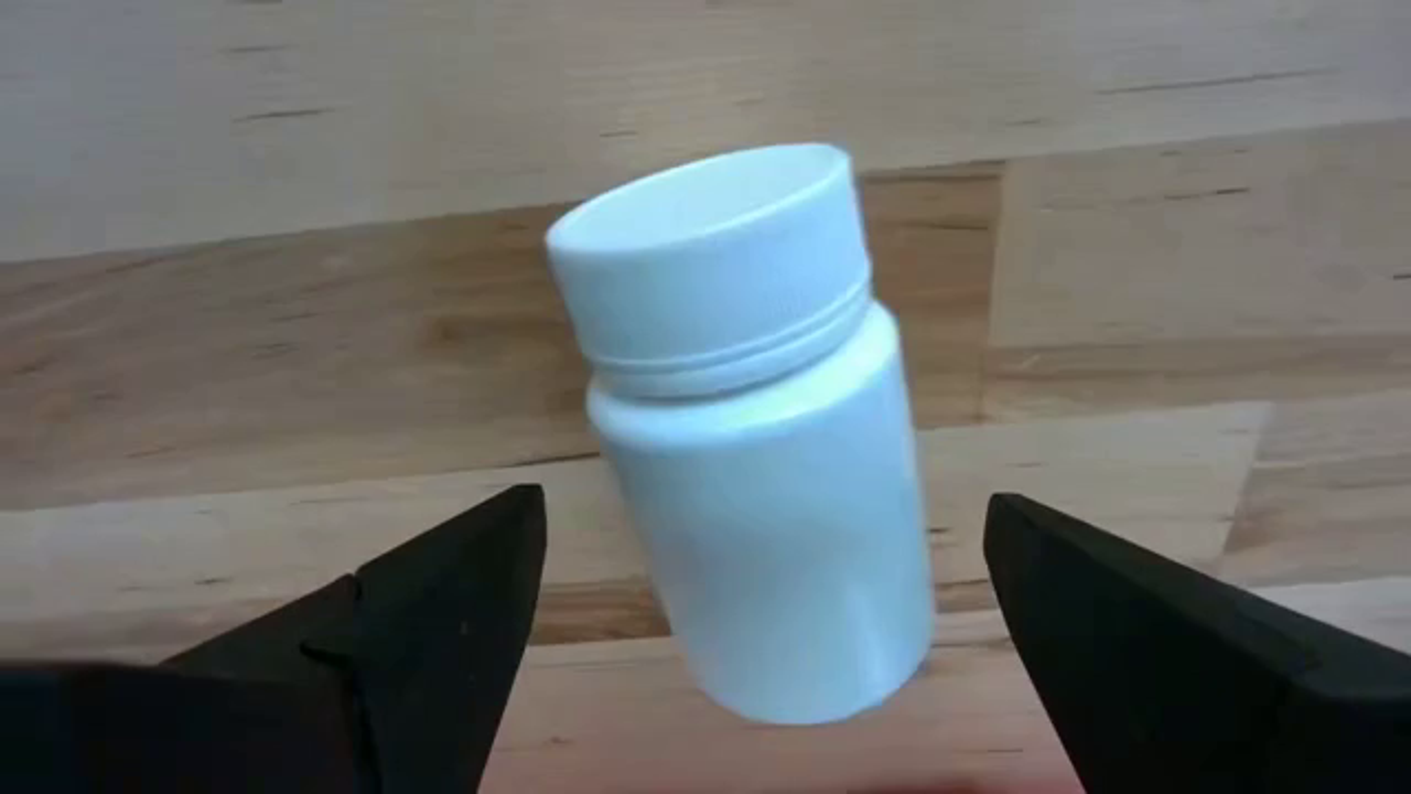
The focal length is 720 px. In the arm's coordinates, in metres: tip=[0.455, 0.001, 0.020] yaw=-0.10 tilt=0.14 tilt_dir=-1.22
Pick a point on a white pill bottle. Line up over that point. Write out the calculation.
White pill bottle: at (750, 462)
Going straight down, the gripper lands at: (776, 528)
Error right in the picture ≈ -0.007 m
Error up in the picture ≈ 0.025 m
Picture right, in the arm's axes = (cos(yaw), sin(yaw)) = (cos(-0.10), sin(-0.10)) = (0.995, -0.100)
Picture up, in the arm's axes = (-sin(yaw), cos(yaw)) = (0.100, 0.995)
Move = error right × picture right + error up × picture up = -0.007 × (0.995, -0.100) + 0.025 × (0.100, 0.995) = (-0.004, 0.026) m
New position = tip + move = (0.455, 0.001) + (-0.004, 0.026) = (0.451, 0.027) m
Distance to move = √((-0.004)² + 0.026²) = 0.026 m
Lined up already (within 0.02 m)? 0.026 ≥ 0.02, so no
